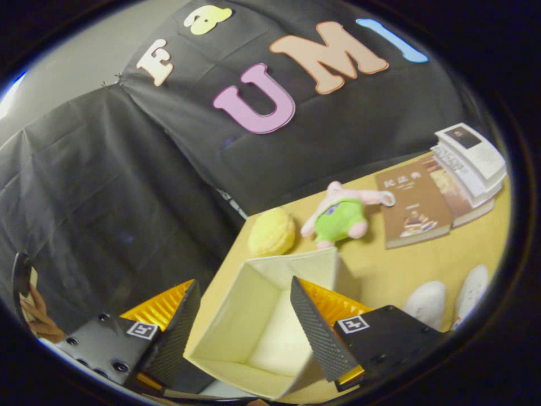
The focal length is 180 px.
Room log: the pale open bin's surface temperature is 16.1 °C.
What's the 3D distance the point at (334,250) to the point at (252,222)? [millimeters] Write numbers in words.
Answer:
Six hundred nine millimetres
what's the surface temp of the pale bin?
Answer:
The pale bin's surface temperature is 16.1 °C.
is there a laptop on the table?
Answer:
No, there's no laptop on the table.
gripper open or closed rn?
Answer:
The gripper is open, with a wide gap between its jaws.
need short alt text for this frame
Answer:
Gripper over a tabletop with toys, books and a bin
